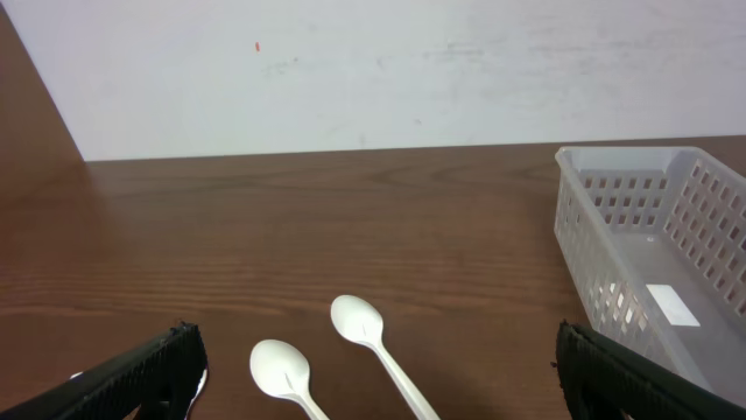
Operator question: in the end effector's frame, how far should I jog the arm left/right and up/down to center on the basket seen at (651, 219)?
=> In the end effector's frame, pointing the fingers straight at the basket seen at (651, 219) calls for a shift of 0.269 meters to the right and 0.098 meters down.
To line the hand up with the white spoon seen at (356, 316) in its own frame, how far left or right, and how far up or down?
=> Move 0.016 meters to the left and 0.143 meters down.
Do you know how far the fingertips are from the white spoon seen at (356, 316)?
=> It measures 0.223 meters.
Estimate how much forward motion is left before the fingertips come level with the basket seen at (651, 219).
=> Still 0.256 meters.
